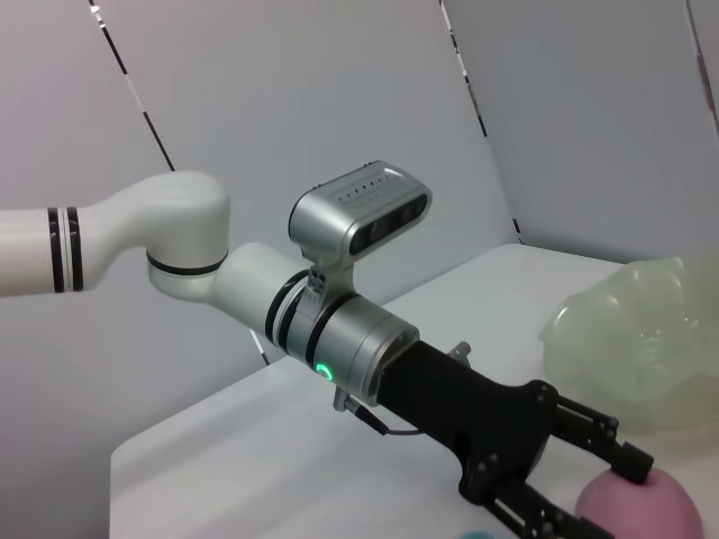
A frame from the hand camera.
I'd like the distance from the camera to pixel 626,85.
64.9 centimeters

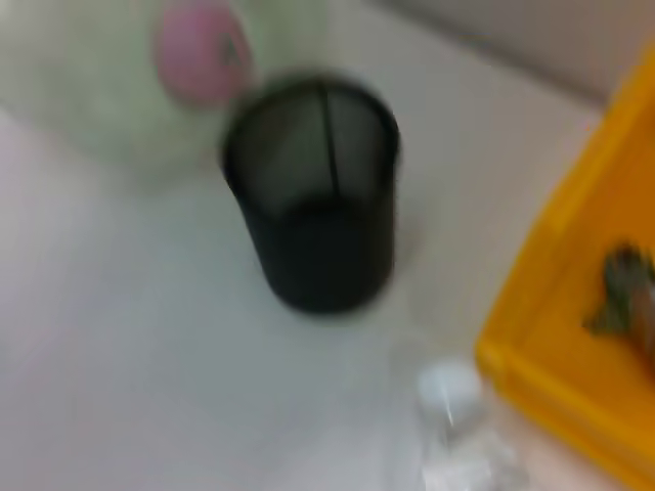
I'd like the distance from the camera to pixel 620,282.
32.3 centimeters

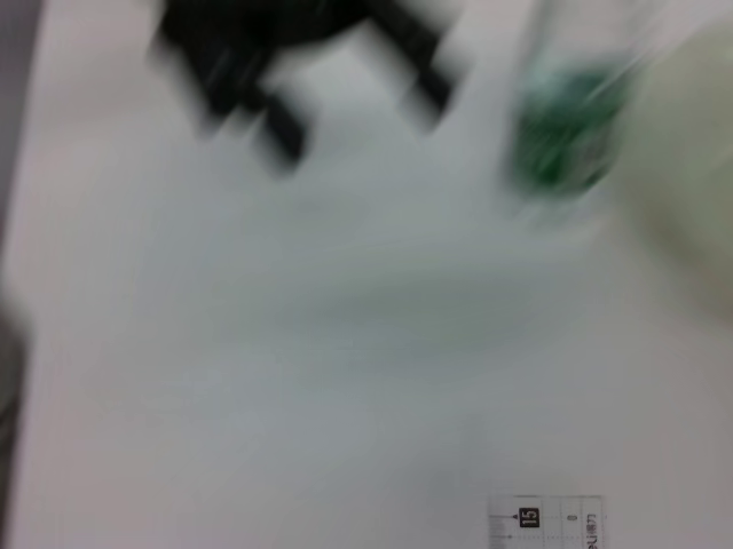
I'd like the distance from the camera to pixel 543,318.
36.6 centimeters

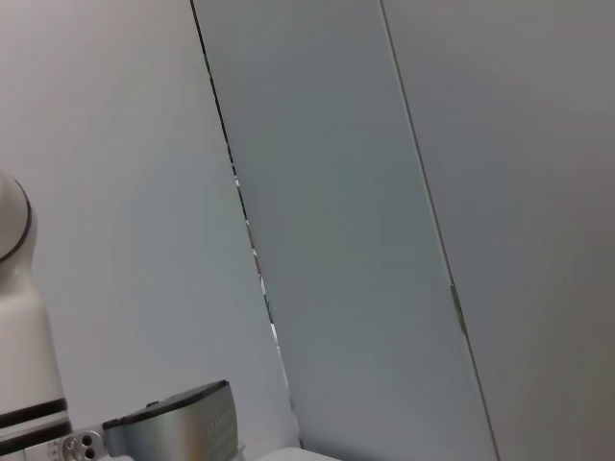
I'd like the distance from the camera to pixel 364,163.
63.0 centimeters

